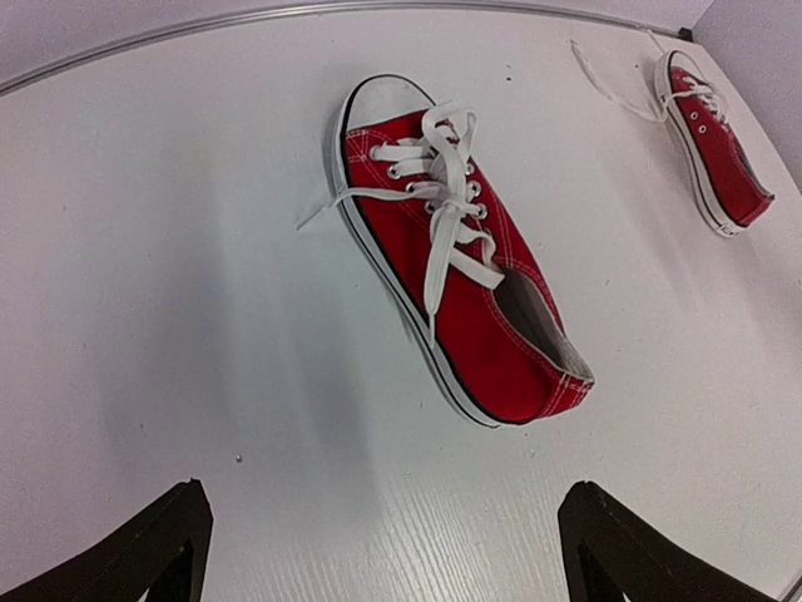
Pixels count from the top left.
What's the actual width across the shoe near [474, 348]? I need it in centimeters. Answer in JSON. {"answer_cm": 8.3}
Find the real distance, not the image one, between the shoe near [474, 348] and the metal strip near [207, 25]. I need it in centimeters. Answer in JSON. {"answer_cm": 39.0}
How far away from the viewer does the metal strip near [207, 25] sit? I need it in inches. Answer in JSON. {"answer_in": 13.4}
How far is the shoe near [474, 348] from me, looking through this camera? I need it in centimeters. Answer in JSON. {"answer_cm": 22.0}
